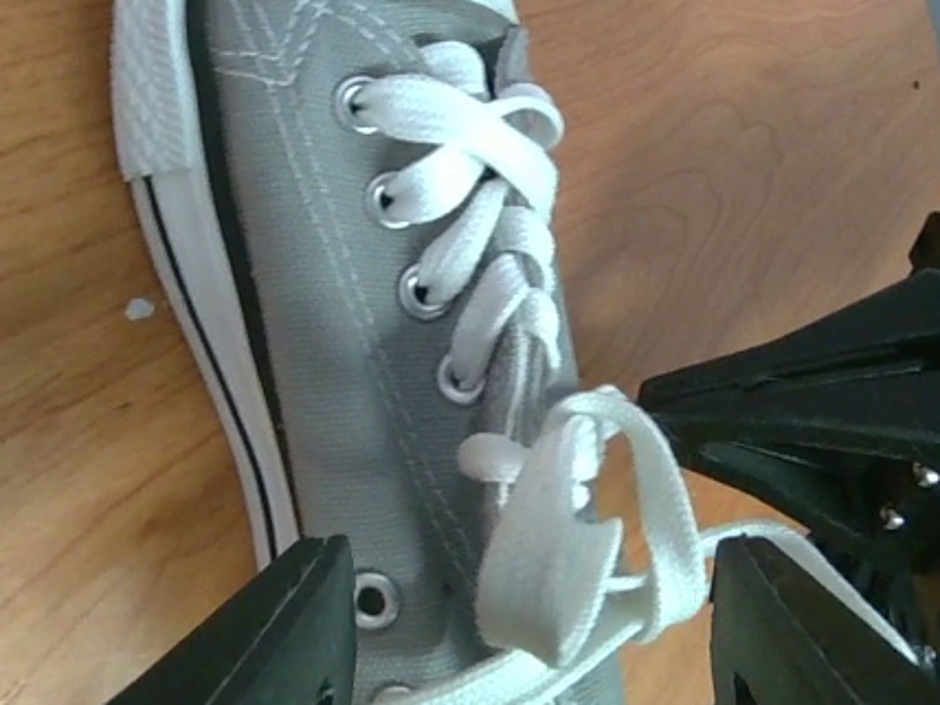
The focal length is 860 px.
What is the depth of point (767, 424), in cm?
19.1
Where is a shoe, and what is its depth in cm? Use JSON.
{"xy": [334, 128], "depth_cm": 13.7}
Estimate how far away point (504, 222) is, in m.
0.146
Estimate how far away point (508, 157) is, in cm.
14.5
